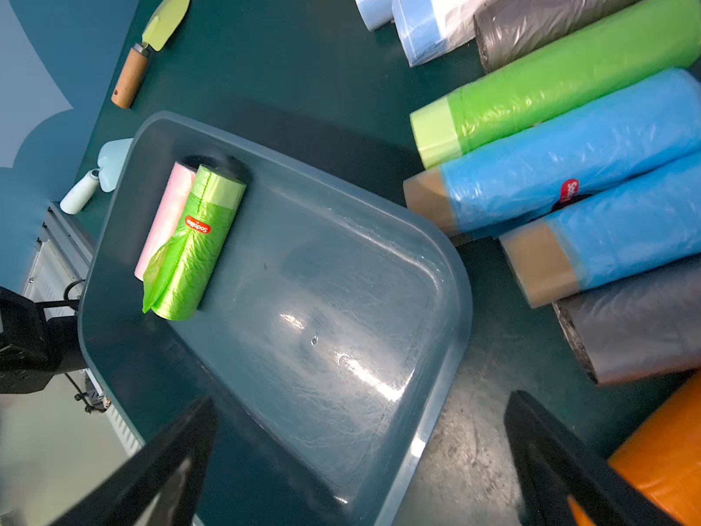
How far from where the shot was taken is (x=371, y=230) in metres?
0.245

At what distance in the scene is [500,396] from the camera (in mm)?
206

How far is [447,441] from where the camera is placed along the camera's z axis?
0.717ft

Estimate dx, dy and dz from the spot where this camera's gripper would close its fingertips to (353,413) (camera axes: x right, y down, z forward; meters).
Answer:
(-0.001, 0.068, 0.151)

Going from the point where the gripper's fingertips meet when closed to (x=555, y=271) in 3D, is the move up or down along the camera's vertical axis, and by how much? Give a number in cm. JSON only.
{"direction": "up", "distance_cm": 4.3}

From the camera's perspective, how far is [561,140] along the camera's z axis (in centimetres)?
16.4

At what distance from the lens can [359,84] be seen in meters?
0.266

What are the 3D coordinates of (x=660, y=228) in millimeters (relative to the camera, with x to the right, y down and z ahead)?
(151, -16, 145)

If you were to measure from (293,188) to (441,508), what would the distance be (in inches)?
10.47

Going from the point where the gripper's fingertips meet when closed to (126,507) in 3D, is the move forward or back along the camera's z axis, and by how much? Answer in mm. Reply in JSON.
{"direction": "back", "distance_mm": 35}

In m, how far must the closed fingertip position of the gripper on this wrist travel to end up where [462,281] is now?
0.086

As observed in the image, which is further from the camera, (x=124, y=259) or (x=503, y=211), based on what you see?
(x=124, y=259)

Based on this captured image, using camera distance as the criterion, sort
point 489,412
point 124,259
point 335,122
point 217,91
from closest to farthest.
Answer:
1. point 489,412
2. point 335,122
3. point 124,259
4. point 217,91

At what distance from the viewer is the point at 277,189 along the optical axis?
293mm

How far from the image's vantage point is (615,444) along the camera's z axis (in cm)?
17.9

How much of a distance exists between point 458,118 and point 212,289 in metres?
0.285

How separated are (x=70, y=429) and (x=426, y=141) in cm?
60.4

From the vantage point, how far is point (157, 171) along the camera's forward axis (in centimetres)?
31.5

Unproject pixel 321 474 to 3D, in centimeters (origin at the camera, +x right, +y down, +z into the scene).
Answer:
(-2.5, 16.6, 25.6)

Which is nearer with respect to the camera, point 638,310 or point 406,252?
point 638,310

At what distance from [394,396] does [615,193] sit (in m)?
0.185

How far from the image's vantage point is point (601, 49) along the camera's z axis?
160mm

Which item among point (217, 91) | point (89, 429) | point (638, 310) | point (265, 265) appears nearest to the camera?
point (638, 310)

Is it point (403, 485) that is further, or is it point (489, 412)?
point (489, 412)

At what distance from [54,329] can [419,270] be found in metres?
0.415

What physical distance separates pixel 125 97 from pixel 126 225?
23.5 cm

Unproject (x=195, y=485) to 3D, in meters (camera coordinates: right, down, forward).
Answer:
(-0.045, 0.060, 0.087)
